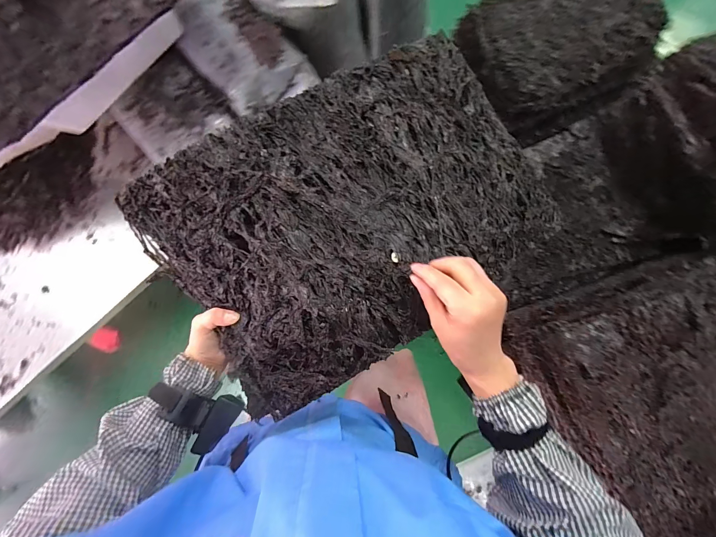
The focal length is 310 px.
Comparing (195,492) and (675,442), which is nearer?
(195,492)

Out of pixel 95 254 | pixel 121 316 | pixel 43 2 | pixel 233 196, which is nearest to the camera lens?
pixel 233 196

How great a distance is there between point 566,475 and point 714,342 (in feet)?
1.37

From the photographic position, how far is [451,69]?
1.301 ft

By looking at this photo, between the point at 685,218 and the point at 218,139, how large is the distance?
0.98m

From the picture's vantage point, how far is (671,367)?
0.47m

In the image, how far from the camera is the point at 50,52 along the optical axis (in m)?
0.48

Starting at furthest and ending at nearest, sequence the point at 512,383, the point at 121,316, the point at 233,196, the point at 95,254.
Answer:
the point at 121,316 > the point at 95,254 > the point at 233,196 > the point at 512,383

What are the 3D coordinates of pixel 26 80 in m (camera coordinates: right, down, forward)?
(-0.516, -0.292, 0.478)

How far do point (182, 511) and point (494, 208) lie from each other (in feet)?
1.52

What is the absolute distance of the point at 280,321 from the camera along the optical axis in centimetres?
34.8

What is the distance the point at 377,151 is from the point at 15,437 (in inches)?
76.02

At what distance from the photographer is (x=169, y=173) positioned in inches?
13.34

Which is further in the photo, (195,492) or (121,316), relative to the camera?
(121,316)

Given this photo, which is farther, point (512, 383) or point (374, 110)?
point (374, 110)

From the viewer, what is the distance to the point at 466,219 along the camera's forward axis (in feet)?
1.26

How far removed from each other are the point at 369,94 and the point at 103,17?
1.496ft

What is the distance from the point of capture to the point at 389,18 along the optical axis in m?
0.64

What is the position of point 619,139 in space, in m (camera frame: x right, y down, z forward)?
(0.618, -0.305, 0.724)

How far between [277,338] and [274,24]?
591 mm

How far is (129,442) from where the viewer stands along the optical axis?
0.33 meters

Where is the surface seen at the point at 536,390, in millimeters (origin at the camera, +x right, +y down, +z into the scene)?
(172, 118, 296)

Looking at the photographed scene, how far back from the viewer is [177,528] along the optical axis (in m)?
0.26
